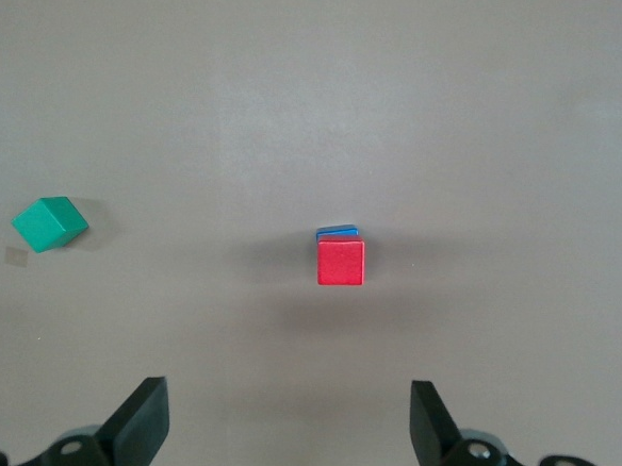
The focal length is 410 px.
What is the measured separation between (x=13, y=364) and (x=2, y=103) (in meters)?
0.352

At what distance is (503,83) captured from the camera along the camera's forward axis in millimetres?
501

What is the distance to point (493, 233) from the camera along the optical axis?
0.528 metres

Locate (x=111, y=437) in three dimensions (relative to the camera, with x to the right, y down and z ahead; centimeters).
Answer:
(-5.5, 5.7, 11.3)

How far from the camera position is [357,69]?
50.5cm

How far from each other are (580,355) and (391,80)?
1.471 feet

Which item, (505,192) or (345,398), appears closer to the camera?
(505,192)

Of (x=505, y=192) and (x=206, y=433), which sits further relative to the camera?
(x=206, y=433)

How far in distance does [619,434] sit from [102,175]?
2.585 ft

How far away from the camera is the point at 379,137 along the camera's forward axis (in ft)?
1.691

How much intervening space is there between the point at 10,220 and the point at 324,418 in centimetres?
50.0

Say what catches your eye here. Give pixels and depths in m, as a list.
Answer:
- blue block (338, 230): 0.494 m
- red block (341, 261): 0.442 m

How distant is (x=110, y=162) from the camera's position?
20.92 inches

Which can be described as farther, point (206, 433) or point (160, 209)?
point (206, 433)

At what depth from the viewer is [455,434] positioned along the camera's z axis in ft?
0.367

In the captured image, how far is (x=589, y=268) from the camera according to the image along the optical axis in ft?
1.738

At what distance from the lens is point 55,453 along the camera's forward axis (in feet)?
0.354

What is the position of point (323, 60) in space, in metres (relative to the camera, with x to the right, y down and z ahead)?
(0.015, -0.211, 0.505)
